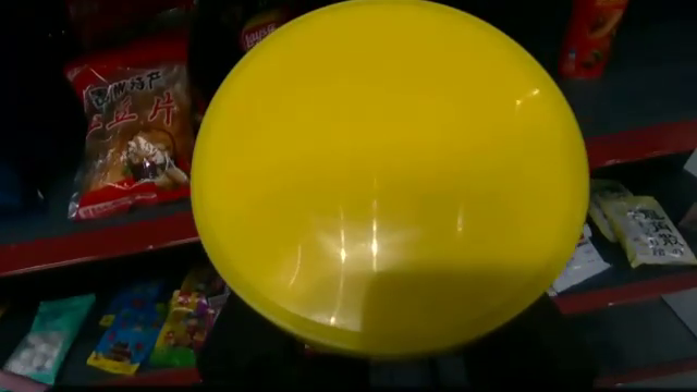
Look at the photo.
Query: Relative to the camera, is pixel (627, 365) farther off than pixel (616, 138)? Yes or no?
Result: yes
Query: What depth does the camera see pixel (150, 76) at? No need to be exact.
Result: about 20 in
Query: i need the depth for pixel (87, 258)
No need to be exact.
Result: about 18 in
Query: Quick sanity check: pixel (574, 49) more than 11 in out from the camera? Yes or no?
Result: yes
